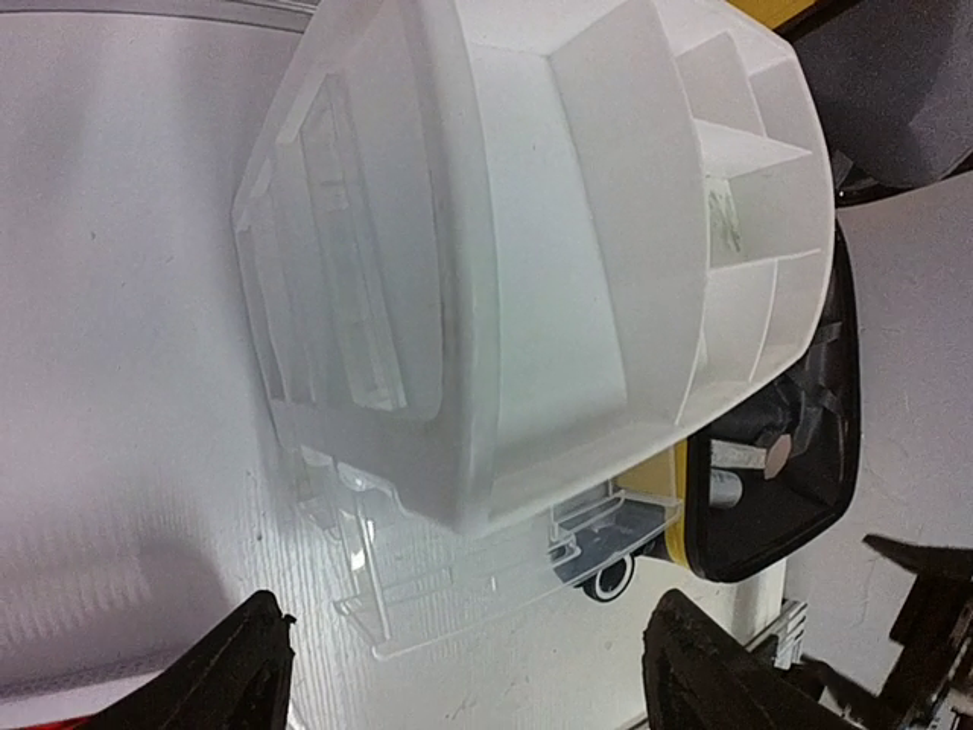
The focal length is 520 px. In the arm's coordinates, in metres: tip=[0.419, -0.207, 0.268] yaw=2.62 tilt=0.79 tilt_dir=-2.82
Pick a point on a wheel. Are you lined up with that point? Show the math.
Wheel: at (610, 581)
Spot straight below the gripper: (247, 476)
Offset right in the picture ≈ 0.279 m
Offset up in the picture ≈ -0.103 m
Picture right, in the arm's axes = (cos(yaw), sin(yaw)) = (cos(2.62), sin(2.62)) = (-0.867, 0.498)
Picture up, in the arm's axes = (-sin(yaw), cos(yaw)) = (-0.498, -0.867)
Move = offset right × picture right + offset up × picture up = 0.279 × (-0.867, 0.498) + (-0.103) × (-0.498, -0.867) = (-0.191, 0.228) m
Goal = tip + move = (0.419, -0.207) + (-0.191, 0.228) = (0.228, 0.021) m
Distance to move = √((-0.191)² + 0.228²) = 0.297 m
Lined up (within 0.02 m)? 0.297 ≥ 0.02, so no
